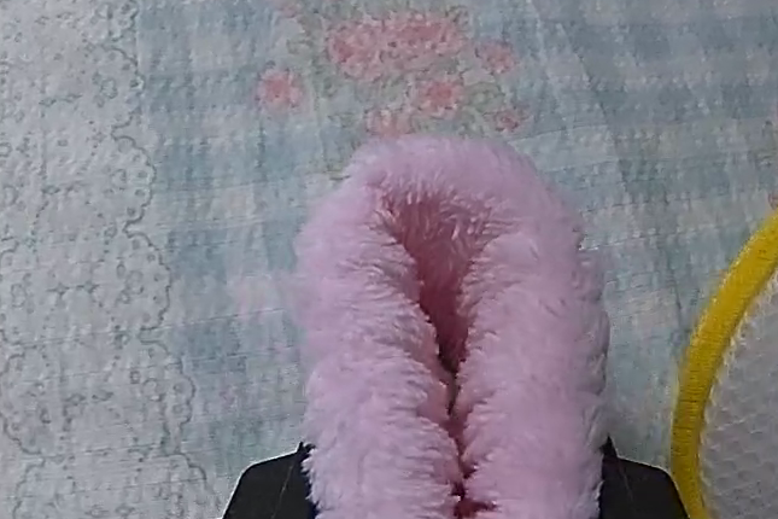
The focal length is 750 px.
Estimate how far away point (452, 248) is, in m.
0.10
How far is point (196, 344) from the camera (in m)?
0.13
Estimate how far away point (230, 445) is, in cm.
12.1
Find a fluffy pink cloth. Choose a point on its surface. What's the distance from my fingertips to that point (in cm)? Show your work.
Where the fingertips would meet: at (459, 414), depth ~ 13.1 cm
Fluffy pink cloth: at (448, 286), depth ~ 9.5 cm
Forward = object depth - fingertip depth = 9.5 - 13.1 = -3.6 cm
Right of the fingertips ~ -0.1 cm
Down from the fingertips ~ -2.6 cm
Total distance = sqrt(forward**2 + right**2 + down**2) = sqrt((-3.6)**2 + (-0.1)**2 + (-2.6)**2) = 4.4 cm
